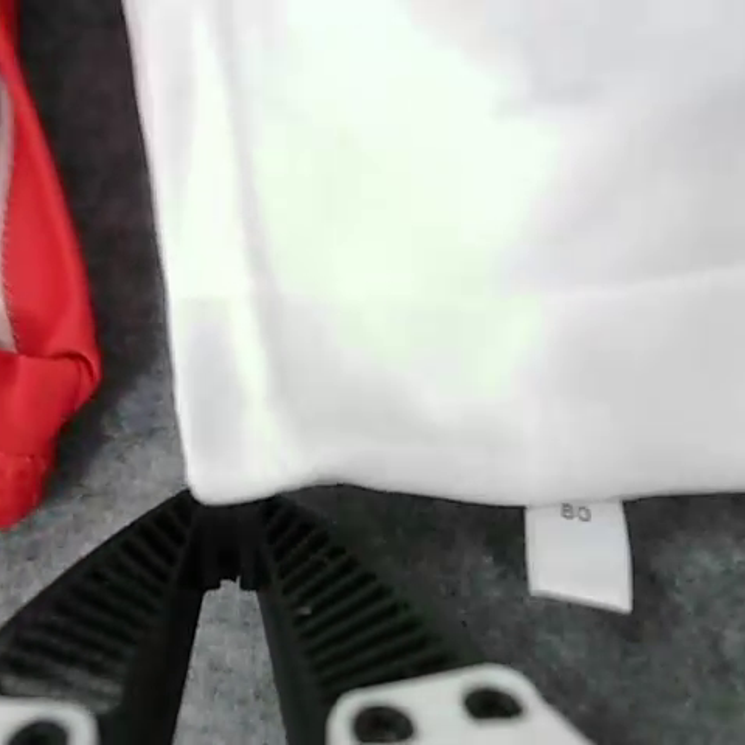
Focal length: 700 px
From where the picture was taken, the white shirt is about 12.6 centimetres away.
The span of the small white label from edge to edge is 1.7 centimetres.
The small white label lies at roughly 12.2 centimetres from the camera.
